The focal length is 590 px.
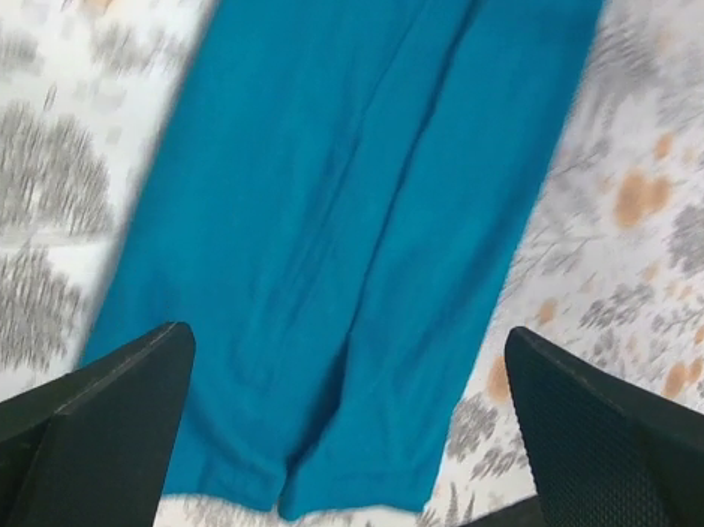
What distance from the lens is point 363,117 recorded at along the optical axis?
29.1 cm

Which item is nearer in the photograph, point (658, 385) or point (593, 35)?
point (593, 35)

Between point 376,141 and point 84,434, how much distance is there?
0.23 meters

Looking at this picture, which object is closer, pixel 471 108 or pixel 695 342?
pixel 471 108

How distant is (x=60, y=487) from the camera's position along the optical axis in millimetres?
84

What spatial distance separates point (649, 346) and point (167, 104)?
0.46 meters

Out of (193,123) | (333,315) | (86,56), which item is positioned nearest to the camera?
(86,56)

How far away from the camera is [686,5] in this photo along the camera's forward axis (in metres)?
0.45

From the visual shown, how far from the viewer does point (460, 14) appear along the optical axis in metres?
0.31

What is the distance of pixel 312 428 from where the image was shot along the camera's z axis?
0.31m

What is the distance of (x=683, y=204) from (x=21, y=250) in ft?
1.65

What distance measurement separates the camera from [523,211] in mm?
372

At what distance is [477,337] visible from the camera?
1.208 ft

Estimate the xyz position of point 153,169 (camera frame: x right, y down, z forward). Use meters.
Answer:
(-0.081, -0.038, 0.241)

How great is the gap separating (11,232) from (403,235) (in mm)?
188

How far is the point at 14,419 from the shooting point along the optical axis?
8.4 centimetres

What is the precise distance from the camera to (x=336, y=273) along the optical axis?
303 mm

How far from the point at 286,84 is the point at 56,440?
0.21m

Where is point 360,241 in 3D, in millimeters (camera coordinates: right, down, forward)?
(4, -11, 308)

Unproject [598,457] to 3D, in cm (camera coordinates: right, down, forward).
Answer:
(3.9, 3.1, 9.3)

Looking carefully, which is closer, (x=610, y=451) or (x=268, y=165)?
(x=610, y=451)

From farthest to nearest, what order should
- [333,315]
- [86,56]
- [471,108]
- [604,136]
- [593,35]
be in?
[604,136] > [593,35] > [471,108] > [333,315] > [86,56]

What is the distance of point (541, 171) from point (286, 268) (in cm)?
18.7
